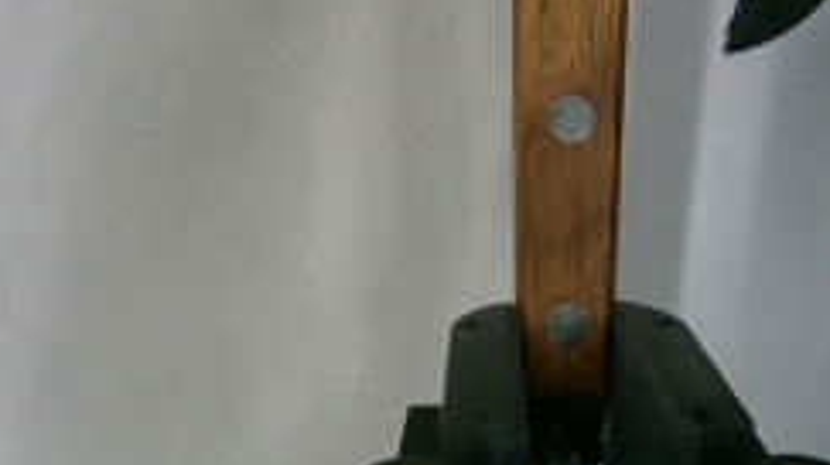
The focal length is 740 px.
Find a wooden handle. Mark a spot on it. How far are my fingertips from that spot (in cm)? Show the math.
Where the fingertips would meet: at (564, 364), depth ≈ 11.4 cm
Wooden handle: at (568, 244), depth ≈ 8.5 cm
Forward = object depth - fingertip depth = 8.5 - 11.4 = -2.9 cm
Right of the fingertips ≈ -0.2 cm
Down from the fingertips ≈ -1.6 cm
Distance = √(forward² + right² + down²) = √((-2.9)² + (-0.2)² + (-1.6)²) = 3.3 cm
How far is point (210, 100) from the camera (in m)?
0.163
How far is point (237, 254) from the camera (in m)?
0.159
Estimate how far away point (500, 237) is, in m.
0.156
